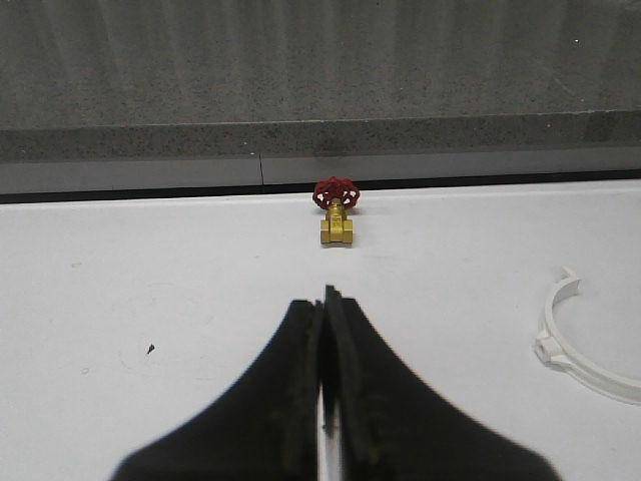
- Next, the distance between pixel (x=526, y=151) and pixel (x=296, y=397). Measure in cm. Tell me briefly.
- Best guess: 57.5 centimeters.
- Next, the distance between pixel (x=448, y=179) and pixel (x=420, y=174). Measure in cm. Tell me briefly.
- Best guess: 3.7 centimeters.
- Next, the distance between pixel (x=107, y=392) and pixel (x=311, y=158). Measure in cm. Tell me briefly.
- Best guess: 32.8 centimeters.
- Tell me the distance from the viewpoint to pixel (x=448, y=179). Measure in cm. Tell me briefly.
- I'd say 61.1 centimeters.
- distance from camera to pixel (x=107, y=392), in cm? Tell me briefly.
- About 38.5 centimeters.
- How far from the camera would you say pixel (x=505, y=169) is, in cm? Tell me briefly.
- Depth: 60.1 centimeters.
- What depth does the camera see pixel (x=420, y=174) at, in cm? Tell me briefly.
- That's 60.5 centimeters.
